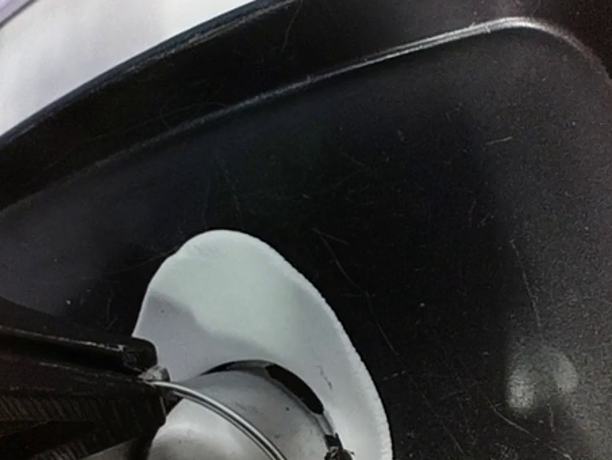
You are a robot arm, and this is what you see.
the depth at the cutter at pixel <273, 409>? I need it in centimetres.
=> 10.8
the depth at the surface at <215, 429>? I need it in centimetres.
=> 10.3
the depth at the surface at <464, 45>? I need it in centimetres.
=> 12.7
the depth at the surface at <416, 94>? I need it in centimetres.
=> 13.0
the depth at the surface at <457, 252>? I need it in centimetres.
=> 12.1
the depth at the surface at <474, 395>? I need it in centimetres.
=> 11.5
